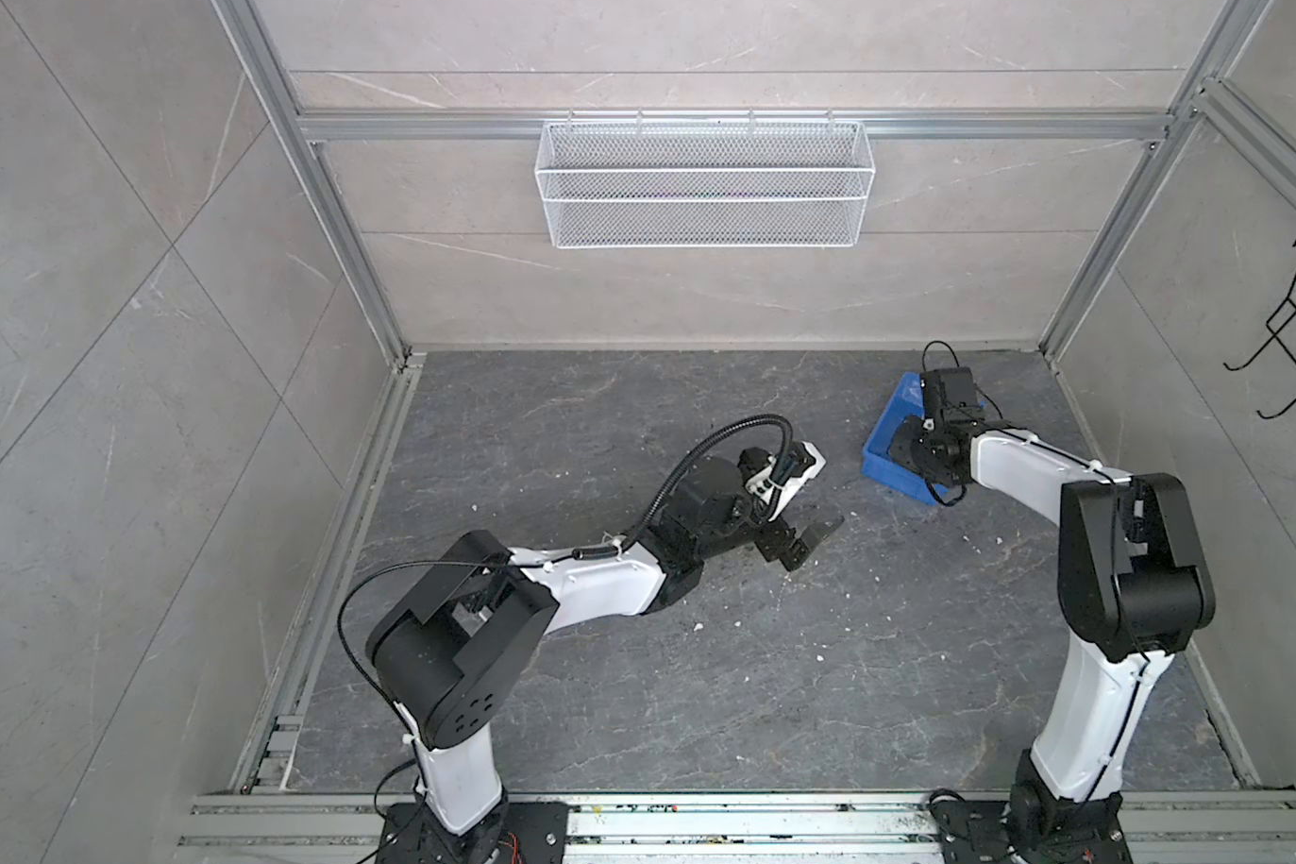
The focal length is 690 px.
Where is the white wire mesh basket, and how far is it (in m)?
(619, 194), 0.900 m
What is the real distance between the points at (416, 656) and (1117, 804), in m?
0.64
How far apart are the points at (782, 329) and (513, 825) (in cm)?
85.8
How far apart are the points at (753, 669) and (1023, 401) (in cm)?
66.3
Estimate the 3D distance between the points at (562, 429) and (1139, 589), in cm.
82.3
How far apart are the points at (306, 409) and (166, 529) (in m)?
0.27
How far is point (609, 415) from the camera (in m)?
1.14
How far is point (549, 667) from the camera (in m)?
0.88
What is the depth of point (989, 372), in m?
1.21
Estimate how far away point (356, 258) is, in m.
1.09
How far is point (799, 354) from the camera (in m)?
1.23
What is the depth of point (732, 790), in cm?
78.3
